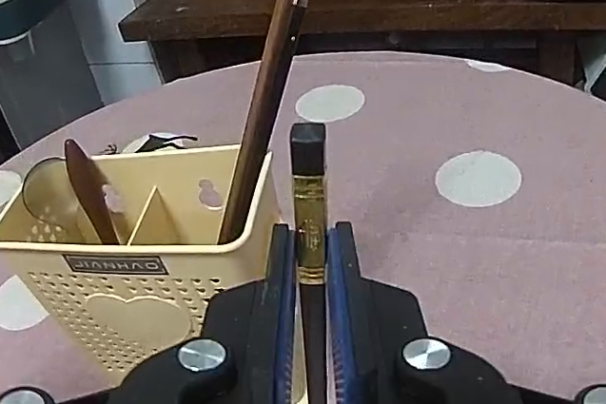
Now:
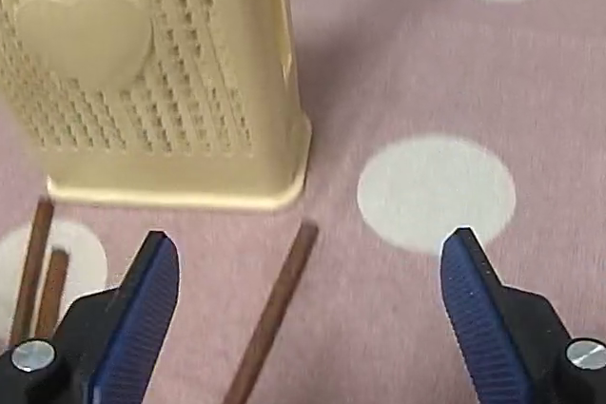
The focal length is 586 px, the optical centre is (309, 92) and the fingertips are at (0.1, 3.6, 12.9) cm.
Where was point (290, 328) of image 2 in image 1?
out of view
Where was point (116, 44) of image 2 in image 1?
[163, 325]
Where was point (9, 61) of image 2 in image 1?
[81, 324]
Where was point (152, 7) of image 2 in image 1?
[190, 310]
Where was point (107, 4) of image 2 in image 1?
[155, 305]
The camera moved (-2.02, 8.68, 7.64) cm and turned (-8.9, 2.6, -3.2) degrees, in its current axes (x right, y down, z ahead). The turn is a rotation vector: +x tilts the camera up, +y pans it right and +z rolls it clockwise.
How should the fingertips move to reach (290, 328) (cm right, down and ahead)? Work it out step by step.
In image 1: out of view, so can't triangulate
Depth by eye ≈ 21.1 cm
Right of the camera ≈ -0.7 cm
Down from the camera ≈ 9.0 cm
From the fingertips = (right, down, depth) − fingertips = (-0.7, 9.0, 21.1) − (0.1, 3.6, 12.9) = (-0.8, 5.4, 8.2) cm
Is that point where the fingertips would close? no
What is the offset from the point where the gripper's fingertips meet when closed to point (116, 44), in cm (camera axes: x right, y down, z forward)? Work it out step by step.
In image 1: (163, 325)
Lens distortion: too large to triangulate
Depth by eye ≈ 20.3 cm
Right of the camera ≈ -7.0 cm
Down from the camera ≈ -1.8 cm
From the fingertips = (right, down, depth) − fingertips = (-7.0, -1.8, 20.3) − (0.1, 3.6, 12.9) = (-7.1, -5.4, 7.4) cm
Is that point where the fingertips would close? no
